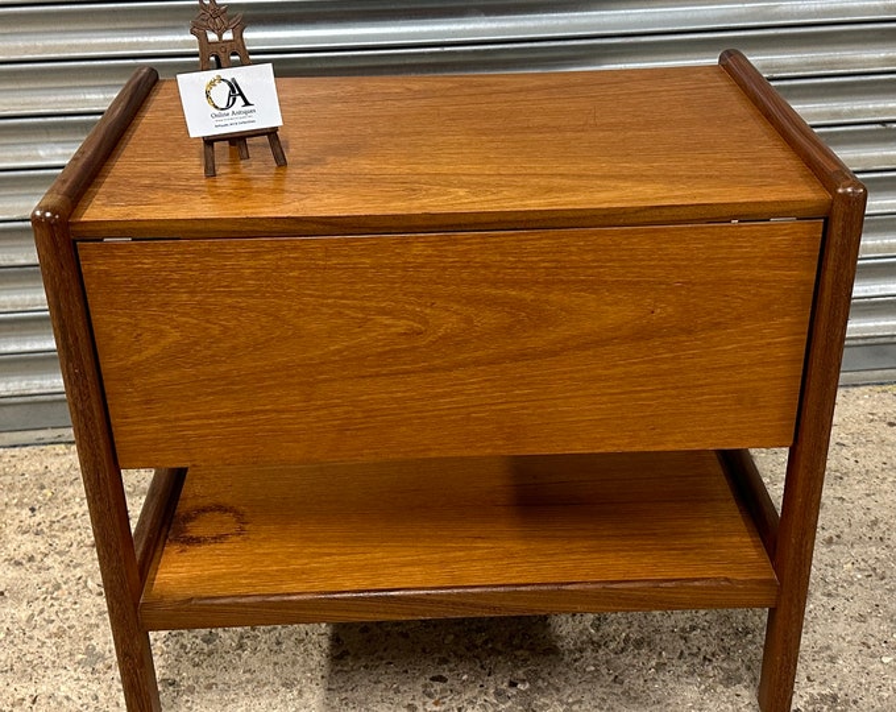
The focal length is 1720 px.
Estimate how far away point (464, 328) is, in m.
1.46
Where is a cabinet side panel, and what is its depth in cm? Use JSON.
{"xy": [453, 343], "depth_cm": 146.3}
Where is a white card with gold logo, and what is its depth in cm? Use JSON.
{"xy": [229, 100], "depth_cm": 147.6}
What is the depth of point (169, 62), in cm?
196.6
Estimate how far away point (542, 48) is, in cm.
197.7
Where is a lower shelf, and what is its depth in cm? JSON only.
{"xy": [457, 541], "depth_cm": 163.7}
